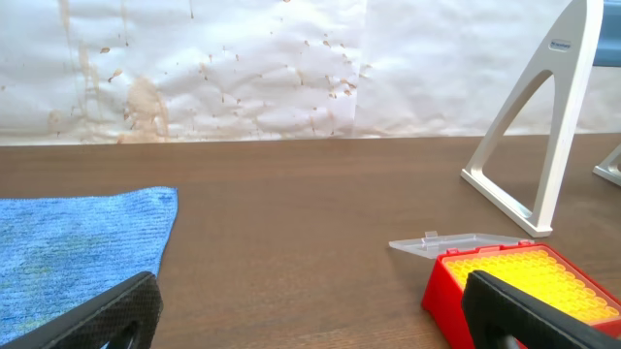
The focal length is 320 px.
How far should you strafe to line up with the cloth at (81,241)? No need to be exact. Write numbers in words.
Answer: Left: twenty-five centimetres
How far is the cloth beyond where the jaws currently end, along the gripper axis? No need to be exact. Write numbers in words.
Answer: Eighteen centimetres
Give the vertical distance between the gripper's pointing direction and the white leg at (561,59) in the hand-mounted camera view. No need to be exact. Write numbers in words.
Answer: Up: three centimetres
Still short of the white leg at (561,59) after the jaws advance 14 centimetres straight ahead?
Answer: Yes
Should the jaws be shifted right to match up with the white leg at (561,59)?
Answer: Yes
